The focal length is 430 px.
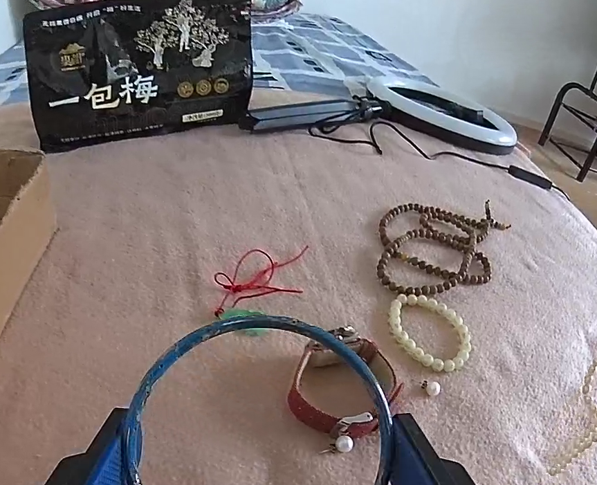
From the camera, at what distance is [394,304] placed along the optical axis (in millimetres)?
281

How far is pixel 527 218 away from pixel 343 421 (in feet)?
1.189

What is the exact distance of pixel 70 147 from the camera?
15.24 inches

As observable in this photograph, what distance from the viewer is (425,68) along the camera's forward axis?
5.703 ft

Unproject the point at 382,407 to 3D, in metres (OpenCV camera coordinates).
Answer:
(0.023, 0.044, 0.107)

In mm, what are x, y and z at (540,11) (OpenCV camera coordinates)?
(1178, -1158, 1597)

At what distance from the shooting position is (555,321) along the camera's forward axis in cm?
30.7

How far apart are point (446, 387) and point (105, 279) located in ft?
0.744

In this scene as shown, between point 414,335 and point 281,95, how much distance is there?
0.402m

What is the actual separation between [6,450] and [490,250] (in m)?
0.394

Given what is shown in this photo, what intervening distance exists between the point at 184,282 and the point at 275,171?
6.61 inches

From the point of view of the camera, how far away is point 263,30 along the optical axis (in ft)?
3.335

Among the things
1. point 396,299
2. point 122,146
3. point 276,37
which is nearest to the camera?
point 396,299

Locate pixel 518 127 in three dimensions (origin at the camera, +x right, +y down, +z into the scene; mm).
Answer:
(1135, -625, 1948)

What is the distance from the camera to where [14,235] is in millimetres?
209

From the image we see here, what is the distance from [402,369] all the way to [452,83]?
1.891m

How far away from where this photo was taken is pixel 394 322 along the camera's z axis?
0.879ft

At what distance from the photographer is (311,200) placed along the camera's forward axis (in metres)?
0.367

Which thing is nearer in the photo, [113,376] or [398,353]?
[113,376]

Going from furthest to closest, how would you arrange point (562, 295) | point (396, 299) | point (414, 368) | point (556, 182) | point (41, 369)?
point (556, 182) → point (562, 295) → point (396, 299) → point (414, 368) → point (41, 369)

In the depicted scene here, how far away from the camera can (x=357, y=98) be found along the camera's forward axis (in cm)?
55.4

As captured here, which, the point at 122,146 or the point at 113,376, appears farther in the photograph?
the point at 122,146

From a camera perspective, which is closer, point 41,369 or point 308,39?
point 41,369
